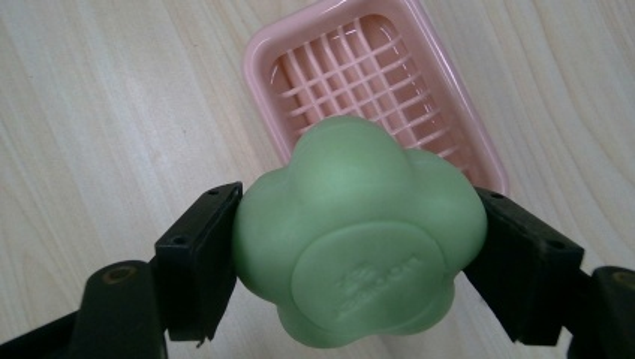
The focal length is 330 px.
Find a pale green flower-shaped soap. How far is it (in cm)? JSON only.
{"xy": [360, 228], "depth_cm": 6.4}
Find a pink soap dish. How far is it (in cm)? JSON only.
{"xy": [349, 59], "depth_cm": 16.0}
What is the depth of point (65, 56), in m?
0.18
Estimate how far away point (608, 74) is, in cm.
17.3
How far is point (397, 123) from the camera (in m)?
0.16
